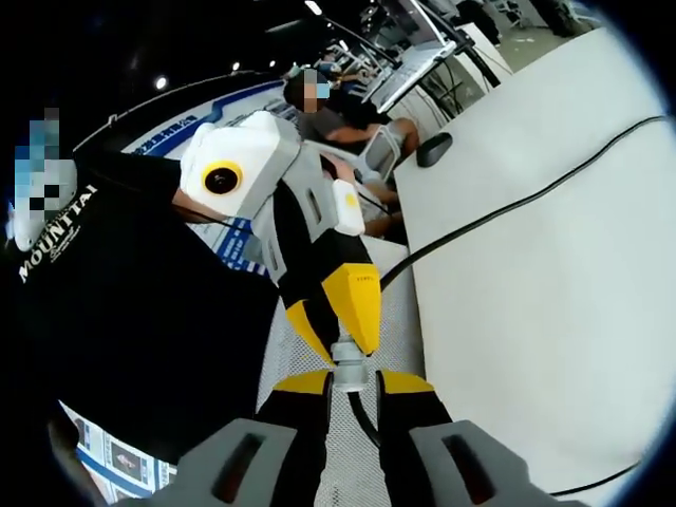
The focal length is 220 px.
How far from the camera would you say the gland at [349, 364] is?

around 11.2 centimeters

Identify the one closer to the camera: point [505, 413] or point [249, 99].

point [505, 413]

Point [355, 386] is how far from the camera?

around 10.7 centimeters

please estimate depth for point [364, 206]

around 82.7 centimeters

